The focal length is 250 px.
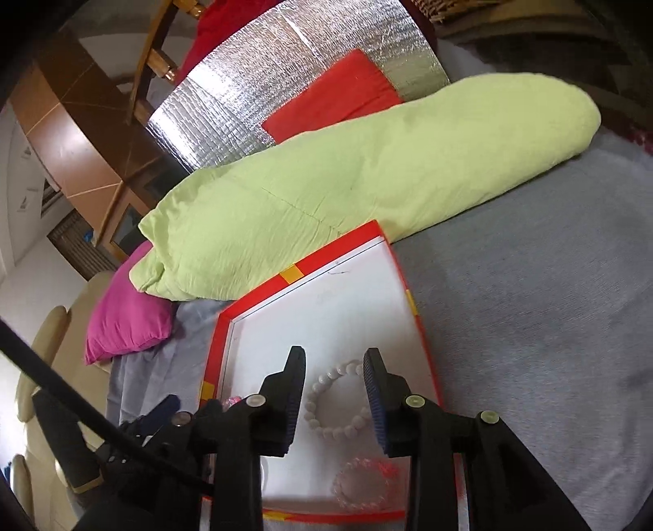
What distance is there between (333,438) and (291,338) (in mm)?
126

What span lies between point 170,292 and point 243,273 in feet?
0.652

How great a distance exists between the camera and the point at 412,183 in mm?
236

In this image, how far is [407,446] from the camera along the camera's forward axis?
6.8 centimetres

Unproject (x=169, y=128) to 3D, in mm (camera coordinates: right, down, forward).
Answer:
(-617, -609, 663)

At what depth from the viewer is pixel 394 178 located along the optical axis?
243 millimetres

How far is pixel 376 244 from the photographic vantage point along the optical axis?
278 mm

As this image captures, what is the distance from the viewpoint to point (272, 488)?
0.163 metres

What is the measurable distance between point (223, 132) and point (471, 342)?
94.6 cm

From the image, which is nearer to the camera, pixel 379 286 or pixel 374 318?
pixel 374 318

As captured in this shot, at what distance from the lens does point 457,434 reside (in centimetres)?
6.6

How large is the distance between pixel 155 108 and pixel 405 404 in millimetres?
1255

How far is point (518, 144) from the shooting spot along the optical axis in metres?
0.175

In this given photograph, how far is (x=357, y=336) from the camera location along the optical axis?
8.56 inches

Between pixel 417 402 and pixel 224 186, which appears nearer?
pixel 417 402

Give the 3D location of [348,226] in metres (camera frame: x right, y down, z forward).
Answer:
(0.021, -0.072, 0.287)

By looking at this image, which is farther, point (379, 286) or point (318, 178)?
point (318, 178)
